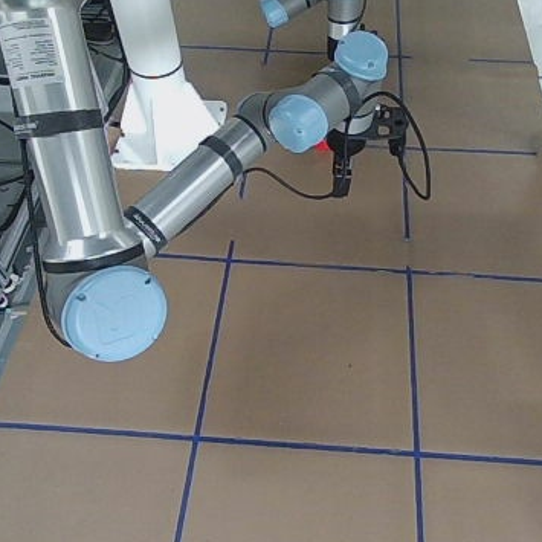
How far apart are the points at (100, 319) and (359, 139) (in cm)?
52.1
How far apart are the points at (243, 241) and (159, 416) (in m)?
0.44
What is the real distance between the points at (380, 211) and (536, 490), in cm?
68.4
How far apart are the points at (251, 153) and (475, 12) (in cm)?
136.1
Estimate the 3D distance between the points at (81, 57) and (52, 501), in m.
0.74
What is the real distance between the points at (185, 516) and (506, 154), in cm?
114.7
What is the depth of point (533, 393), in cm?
108.0
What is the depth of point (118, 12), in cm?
116.8
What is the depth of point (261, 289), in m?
1.21
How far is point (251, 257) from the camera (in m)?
1.26
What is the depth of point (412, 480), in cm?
98.2
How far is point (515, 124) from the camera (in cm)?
151.9
